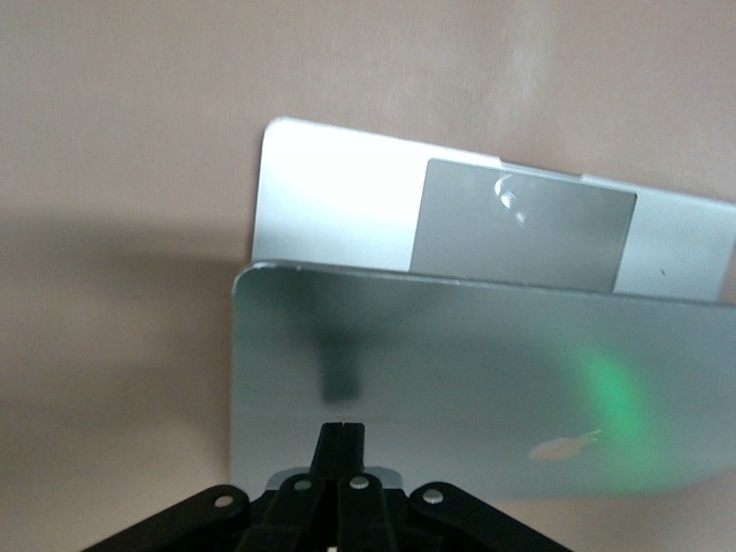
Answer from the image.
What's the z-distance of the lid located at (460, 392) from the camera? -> Approx. 184 mm
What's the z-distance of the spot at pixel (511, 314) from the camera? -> Approx. 161 mm
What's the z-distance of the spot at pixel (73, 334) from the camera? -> Approx. 220 mm
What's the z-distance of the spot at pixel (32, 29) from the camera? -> Approx. 190 mm
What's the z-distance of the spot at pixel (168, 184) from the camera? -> Approx. 215 mm
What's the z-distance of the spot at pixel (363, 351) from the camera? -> Approx. 158 mm
